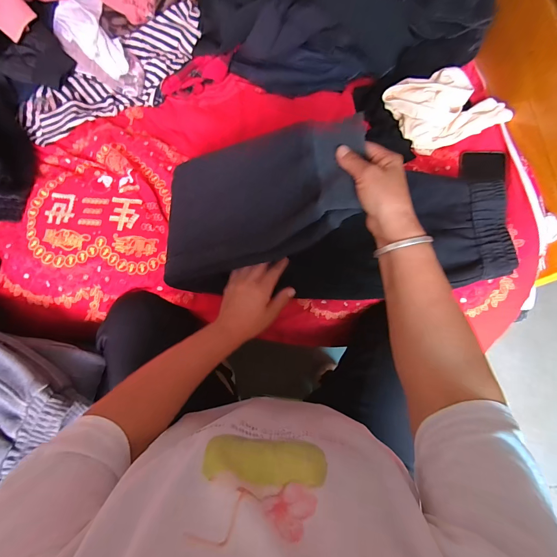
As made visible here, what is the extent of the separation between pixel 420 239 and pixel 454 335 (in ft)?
0.346

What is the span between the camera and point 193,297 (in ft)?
1.746

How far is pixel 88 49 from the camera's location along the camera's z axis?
2.220 feet

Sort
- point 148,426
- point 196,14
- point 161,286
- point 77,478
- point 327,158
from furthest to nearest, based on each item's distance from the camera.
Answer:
point 196,14 → point 161,286 → point 327,158 → point 148,426 → point 77,478

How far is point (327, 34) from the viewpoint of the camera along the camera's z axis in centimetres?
62.8

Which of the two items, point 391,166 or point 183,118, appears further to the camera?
point 183,118

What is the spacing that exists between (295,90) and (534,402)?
1.147 m

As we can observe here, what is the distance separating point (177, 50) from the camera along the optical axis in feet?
2.230

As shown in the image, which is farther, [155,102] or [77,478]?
[155,102]

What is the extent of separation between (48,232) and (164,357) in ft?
1.194

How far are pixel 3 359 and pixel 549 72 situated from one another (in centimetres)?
96.2

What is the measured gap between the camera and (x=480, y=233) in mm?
478

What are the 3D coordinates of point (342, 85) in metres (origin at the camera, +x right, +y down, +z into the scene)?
(0.147, -0.444, 0.693)

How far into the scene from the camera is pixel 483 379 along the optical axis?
11.38 inches

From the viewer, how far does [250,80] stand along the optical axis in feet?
2.283

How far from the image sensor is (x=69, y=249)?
1.745 feet

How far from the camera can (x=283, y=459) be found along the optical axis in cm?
27.2

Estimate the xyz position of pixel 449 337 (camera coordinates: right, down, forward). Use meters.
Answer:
(0.172, 0.060, 0.303)

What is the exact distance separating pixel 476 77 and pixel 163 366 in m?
0.837

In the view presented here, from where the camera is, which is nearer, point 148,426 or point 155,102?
point 148,426

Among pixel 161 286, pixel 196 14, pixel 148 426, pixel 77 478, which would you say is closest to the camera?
pixel 77 478

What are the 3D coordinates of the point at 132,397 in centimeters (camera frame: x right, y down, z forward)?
(-16.3, 13.3, 33.7)

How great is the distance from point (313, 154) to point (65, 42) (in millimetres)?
705
